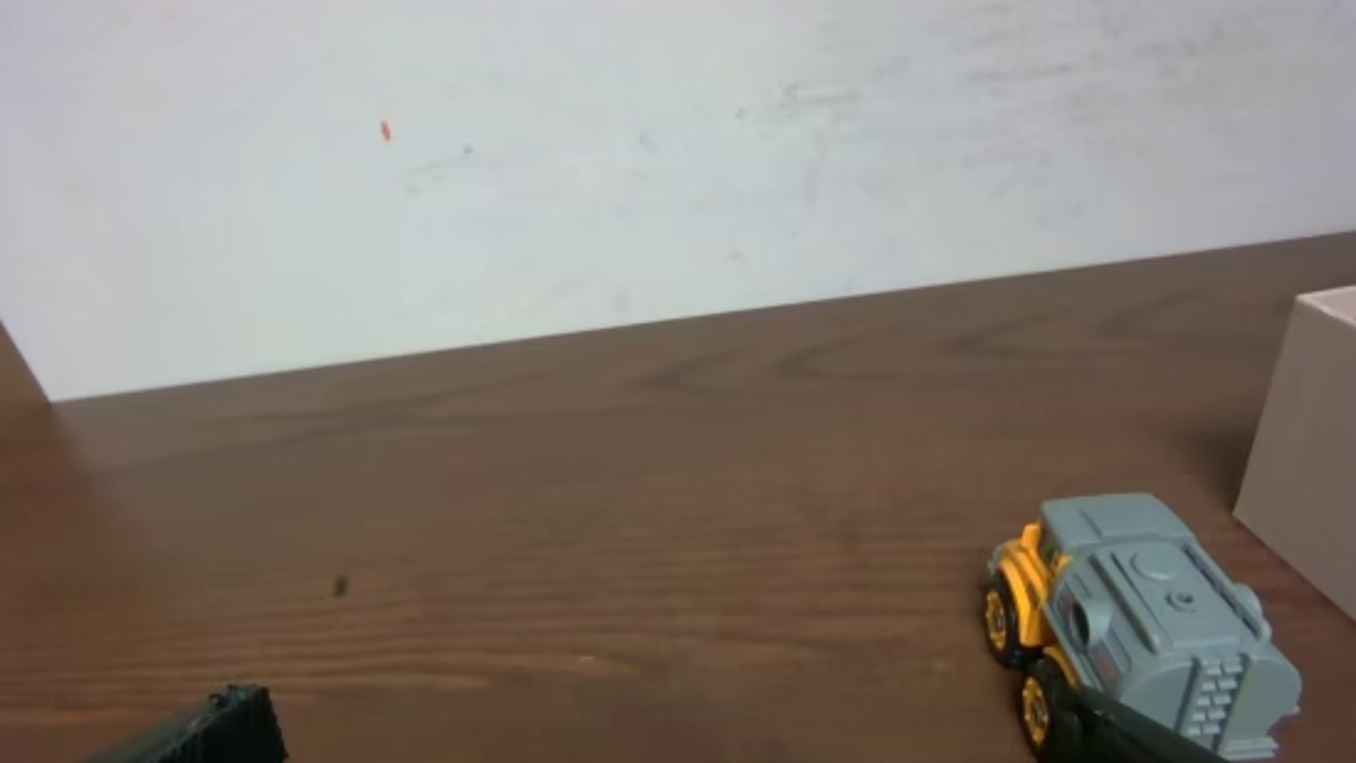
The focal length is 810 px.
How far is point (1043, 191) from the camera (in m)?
0.548
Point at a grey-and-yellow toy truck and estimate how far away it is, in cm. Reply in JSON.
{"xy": [1120, 616], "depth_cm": 22.6}
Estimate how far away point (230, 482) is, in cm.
50.2
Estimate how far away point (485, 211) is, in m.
0.561
